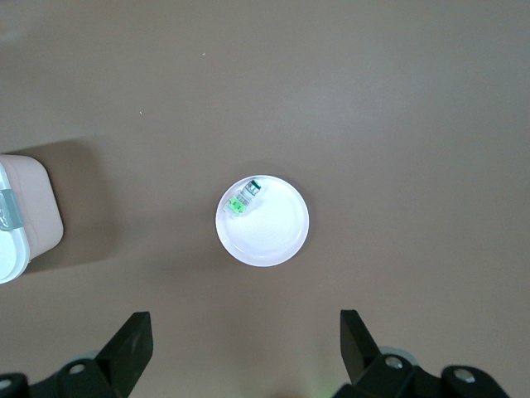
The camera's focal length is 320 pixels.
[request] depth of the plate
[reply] Approximately 0.651m.
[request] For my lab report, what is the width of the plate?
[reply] 0.184m
